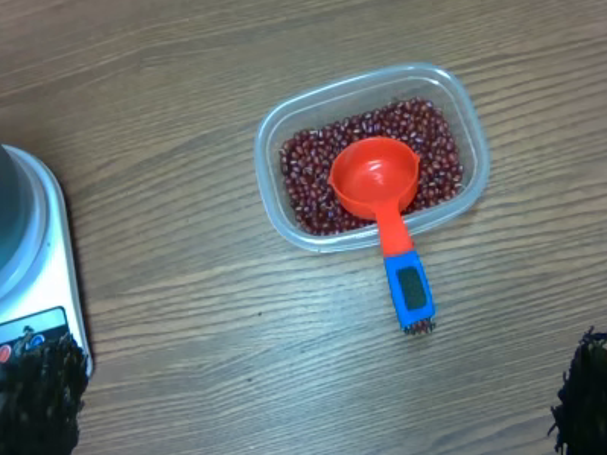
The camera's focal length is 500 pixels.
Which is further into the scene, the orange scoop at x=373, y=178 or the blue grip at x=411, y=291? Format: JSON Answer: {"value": "orange scoop"}
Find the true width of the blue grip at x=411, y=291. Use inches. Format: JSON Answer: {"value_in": 0.9}
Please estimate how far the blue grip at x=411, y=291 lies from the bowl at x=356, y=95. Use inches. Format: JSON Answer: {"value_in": 6.1}
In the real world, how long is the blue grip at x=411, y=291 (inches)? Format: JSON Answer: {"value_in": 1.6}
